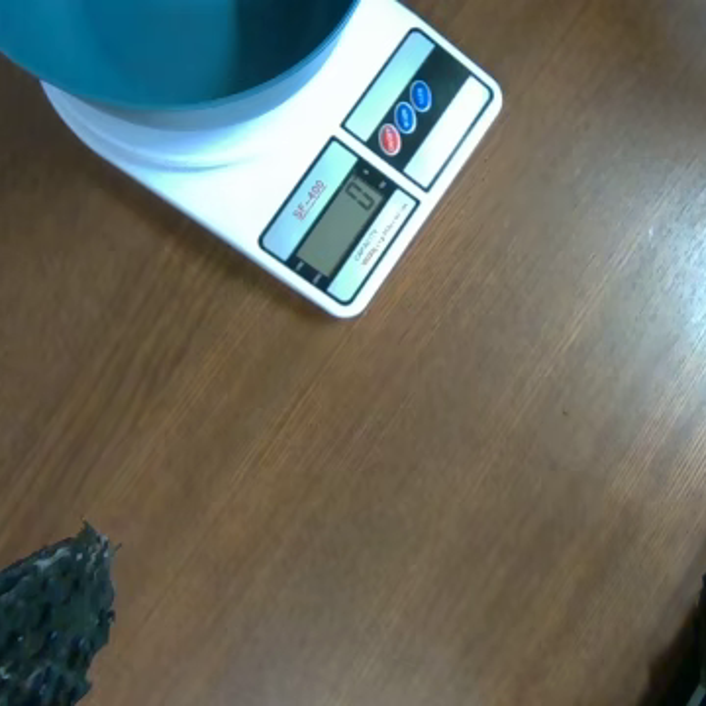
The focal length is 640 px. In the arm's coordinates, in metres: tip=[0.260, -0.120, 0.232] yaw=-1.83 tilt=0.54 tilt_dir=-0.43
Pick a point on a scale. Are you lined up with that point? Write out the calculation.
Scale: at (312, 175)
Spot straight below the gripper: (366, 450)
Gap right in the picture ≈ -0.029 m
Gap up in the picture ≈ 0.138 m
Picture right, in the arm's axes = (cos(yaw), sin(yaw)) = (cos(-1.83), sin(-1.83)) = (-0.256, -0.967)
Picture up, in the arm's axes = (-sin(yaw), cos(yaw)) = (0.967, -0.256)
Move = gap right * picture right + gap up * picture up = -0.029 * (-0.256, -0.967) + 0.138 * (0.967, -0.256) = (0.141, -0.007) m
Target = tip + move = (0.260, -0.120) + (0.141, -0.007) = (0.401, -0.127) m
Distance to move = sqrt(0.141^2 + (-0.007)^2) = 0.141 m
Lined up (within 0.02 m)? 0.141 >= 0.02, so no
